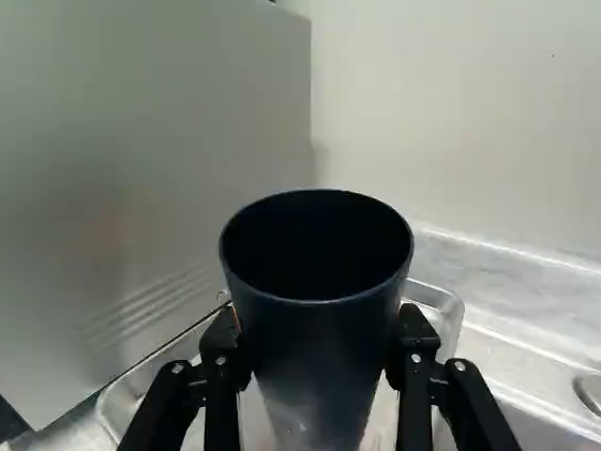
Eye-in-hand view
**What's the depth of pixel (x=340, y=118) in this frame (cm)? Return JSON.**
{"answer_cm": 39}

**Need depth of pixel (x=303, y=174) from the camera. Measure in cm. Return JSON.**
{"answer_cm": 36}

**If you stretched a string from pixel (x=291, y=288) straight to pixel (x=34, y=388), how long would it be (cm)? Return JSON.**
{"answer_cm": 19}

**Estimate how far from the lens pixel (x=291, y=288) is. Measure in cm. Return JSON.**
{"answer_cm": 16}

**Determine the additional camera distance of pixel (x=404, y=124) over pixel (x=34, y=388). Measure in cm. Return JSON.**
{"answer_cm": 18}

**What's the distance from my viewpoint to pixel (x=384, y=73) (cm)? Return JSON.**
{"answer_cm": 34}

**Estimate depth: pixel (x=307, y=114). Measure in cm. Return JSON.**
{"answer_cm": 34}

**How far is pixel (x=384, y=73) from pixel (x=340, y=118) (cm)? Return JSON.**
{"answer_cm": 8}

